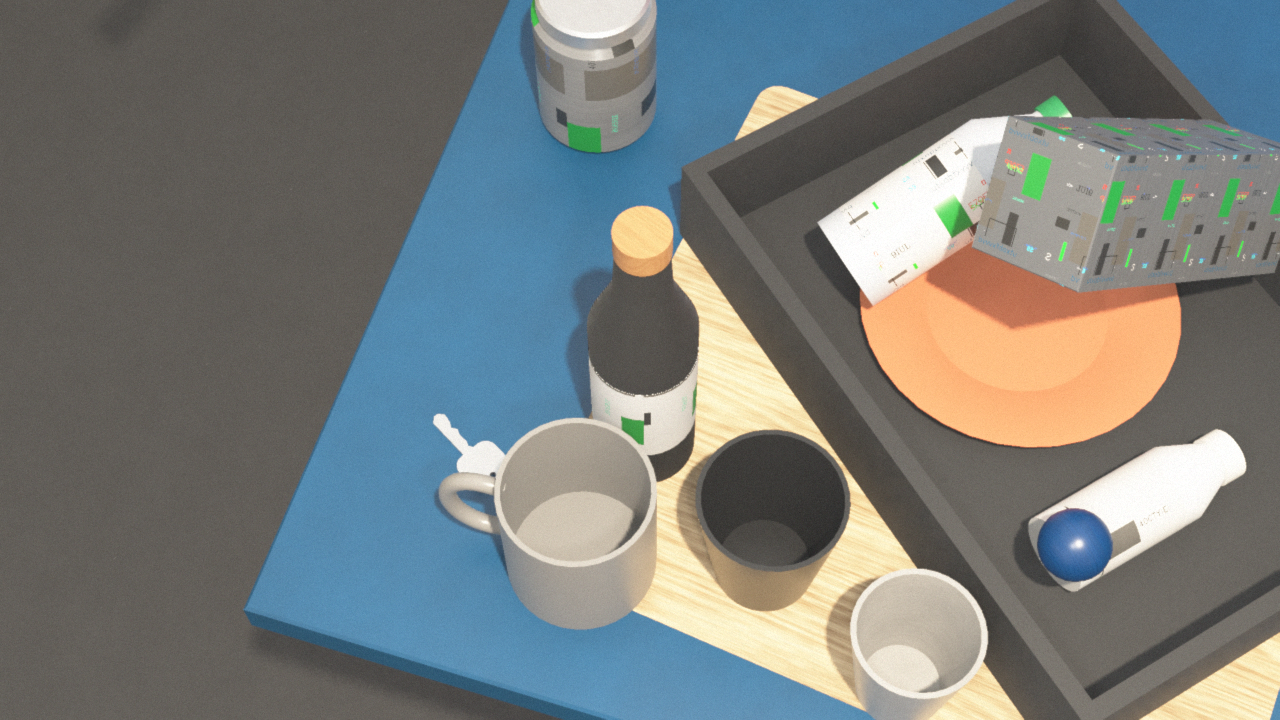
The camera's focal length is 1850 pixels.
Input: Please estimate how far the mug at (x=571, y=518) lies from the bottle at (x=645, y=344). [millimetres] Leave out the unit.
Output: 163
Input: Check: the bottle at (x=645, y=344) nearer than 2000 millimeters to camera? Yes or no?
Output: Yes.
Input: What distance is the key at (x=472, y=456) from the camera at? [millimetres] Leave out the unit.
Output: 1094
Input: Camera distance of the spot at pixel (x=804, y=53)? [millimetres] Leave out the unit.
Output: 1238
Input: How far into the scene is the mug at (x=571, y=518), counting from the camera? [millimetres] Leave out the unit.
Output: 1074
Input: Tell me how far into the scene the spot at pixel (x=994, y=670) sits, measured from the camera. [millimetres] Leave out the unit.
Output: 1026
